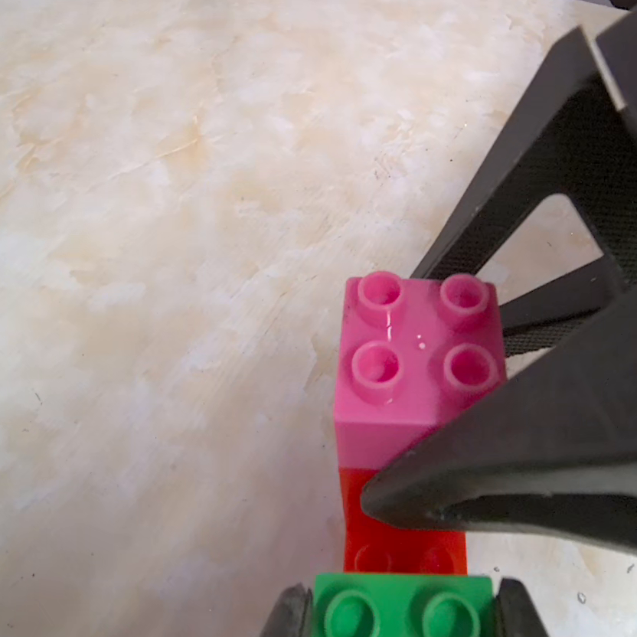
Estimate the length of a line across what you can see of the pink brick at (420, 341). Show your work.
Actual size ≈ 3.1 cm
Edge pixels: (417, 442), (423, 280)
Size in pixels = √((423 − 417)² + (442 − 280)²) = 162 px
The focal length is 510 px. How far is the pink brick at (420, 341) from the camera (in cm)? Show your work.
Depth = focal length × actual size / size in pixels = 510 × 3.1 / 162 = 9.8 cm
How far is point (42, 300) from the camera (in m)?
0.247
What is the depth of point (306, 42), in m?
0.401
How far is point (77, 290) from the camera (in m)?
0.251
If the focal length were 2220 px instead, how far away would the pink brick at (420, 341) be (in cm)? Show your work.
Depth = focal length × actual size / size in pixels = 2220 × 3.1 / 162 = 42.5 cm
